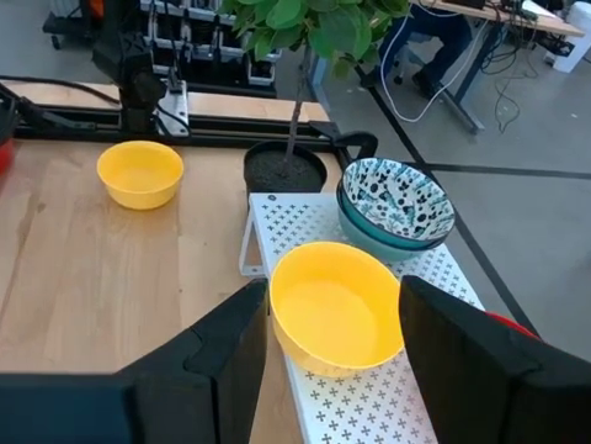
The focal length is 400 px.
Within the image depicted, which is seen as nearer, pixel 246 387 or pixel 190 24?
pixel 246 387

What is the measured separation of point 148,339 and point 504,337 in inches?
17.58

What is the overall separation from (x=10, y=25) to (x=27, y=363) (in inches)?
116.37

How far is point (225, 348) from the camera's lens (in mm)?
66

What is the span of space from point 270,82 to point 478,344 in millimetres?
2514

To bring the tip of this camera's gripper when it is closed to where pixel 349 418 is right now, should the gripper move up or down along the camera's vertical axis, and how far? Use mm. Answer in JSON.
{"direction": "down", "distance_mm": 131}

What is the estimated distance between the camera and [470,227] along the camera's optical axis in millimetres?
2088

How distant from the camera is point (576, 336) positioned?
67.46 inches

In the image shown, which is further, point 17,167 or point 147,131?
point 147,131

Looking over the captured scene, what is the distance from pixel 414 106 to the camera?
295.9 centimetres

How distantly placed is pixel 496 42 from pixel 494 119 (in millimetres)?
615

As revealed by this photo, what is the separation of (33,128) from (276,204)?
45.4 centimetres

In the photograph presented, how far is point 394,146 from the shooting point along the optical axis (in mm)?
2510

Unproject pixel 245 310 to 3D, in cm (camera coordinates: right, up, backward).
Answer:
(-1.0, -1.8, -8.3)

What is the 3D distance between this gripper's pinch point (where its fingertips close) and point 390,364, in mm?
267

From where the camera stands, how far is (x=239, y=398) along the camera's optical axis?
73 mm

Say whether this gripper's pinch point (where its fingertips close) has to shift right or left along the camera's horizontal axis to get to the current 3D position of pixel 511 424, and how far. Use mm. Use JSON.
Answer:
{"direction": "right", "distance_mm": 23}

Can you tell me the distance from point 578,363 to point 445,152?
2.73 metres

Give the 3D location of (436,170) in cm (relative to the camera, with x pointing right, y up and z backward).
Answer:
(85.1, 30.8, -241.3)

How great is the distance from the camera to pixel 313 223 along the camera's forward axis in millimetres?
444

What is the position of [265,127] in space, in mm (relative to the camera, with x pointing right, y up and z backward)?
(-59, 184, -783)

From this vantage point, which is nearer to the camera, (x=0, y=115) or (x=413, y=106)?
(x=0, y=115)

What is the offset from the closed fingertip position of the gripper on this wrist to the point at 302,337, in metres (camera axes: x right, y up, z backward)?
(-0.004, -0.078, -0.228)

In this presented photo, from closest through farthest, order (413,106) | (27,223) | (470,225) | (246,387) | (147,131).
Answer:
(246,387) → (27,223) → (147,131) → (470,225) → (413,106)

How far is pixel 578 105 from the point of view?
12.317ft

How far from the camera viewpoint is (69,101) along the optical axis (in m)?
0.72

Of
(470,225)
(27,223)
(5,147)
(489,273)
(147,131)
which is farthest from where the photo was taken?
(470,225)
